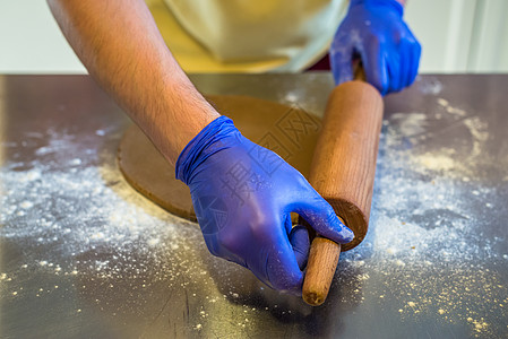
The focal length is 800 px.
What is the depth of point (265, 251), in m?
0.807
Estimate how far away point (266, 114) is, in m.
1.161
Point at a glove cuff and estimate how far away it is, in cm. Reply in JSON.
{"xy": [203, 147], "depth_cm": 87.1}
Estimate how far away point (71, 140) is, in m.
1.155
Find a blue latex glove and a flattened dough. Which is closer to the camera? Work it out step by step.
Blue latex glove: at (252, 205), depth ~ 81.4 cm
Flattened dough: at (251, 124), depth ~ 113.1 cm
Compare the depths: 81.4 < 113.1
Closer: blue latex glove
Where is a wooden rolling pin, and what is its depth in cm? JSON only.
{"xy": [343, 175], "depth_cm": 89.5}
